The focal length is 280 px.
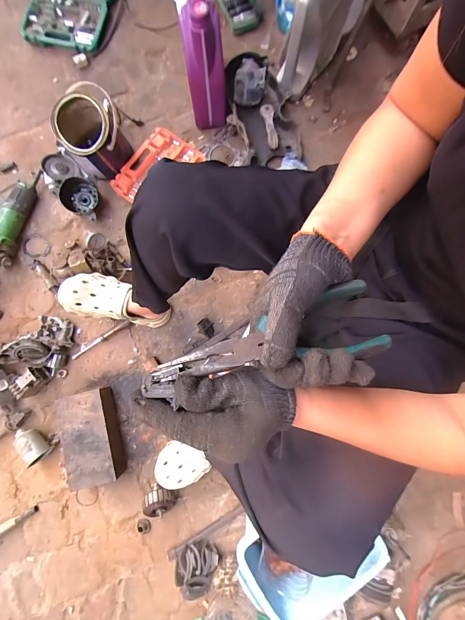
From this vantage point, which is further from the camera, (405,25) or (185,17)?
(405,25)

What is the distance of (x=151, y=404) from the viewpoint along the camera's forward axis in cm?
21.5

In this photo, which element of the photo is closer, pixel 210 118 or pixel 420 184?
pixel 420 184

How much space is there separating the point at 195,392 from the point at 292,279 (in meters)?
0.11

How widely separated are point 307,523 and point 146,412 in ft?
0.69

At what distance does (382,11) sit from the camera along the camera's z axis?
2.601 ft

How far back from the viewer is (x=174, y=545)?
27.75 inches

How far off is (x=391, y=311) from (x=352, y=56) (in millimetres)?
941

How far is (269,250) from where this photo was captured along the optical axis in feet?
1.27

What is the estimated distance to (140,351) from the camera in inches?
30.76

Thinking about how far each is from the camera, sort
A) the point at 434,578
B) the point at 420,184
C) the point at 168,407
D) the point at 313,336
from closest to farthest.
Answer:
the point at 168,407 < the point at 313,336 < the point at 420,184 < the point at 434,578

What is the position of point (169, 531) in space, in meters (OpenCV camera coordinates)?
(-0.158, 0.556, 0.711)

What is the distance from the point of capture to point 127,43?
2.788 ft

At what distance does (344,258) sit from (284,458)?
0.23 m

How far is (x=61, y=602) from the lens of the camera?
68.3 centimetres

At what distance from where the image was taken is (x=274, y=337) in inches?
8.25

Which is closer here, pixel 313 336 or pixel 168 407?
pixel 168 407

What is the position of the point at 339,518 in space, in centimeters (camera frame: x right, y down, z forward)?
(10.9, 21.2, 28.8)

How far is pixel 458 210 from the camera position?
9.25 inches

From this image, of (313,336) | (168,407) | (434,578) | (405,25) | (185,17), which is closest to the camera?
(168,407)

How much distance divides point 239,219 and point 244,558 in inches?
25.41

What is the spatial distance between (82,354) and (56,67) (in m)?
0.88

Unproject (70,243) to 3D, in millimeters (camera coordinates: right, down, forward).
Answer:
(-418, -173, 731)
